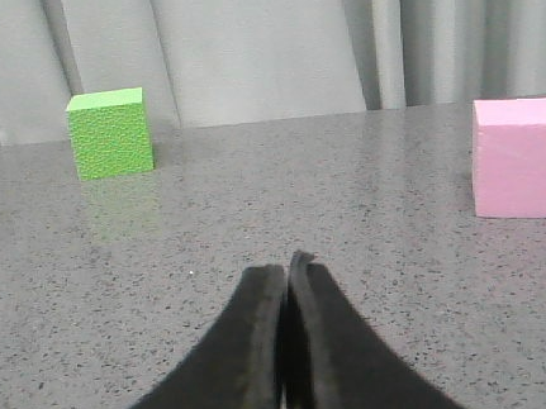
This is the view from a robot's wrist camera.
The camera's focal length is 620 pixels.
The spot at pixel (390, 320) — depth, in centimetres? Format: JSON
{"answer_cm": 29.1}
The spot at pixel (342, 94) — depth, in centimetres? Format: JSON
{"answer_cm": 64.2}
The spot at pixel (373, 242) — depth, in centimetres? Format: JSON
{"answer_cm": 36.5}
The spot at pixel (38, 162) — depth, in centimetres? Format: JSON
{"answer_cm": 58.4}
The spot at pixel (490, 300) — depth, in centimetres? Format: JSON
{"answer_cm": 29.8}
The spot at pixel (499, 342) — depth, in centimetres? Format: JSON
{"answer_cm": 26.9}
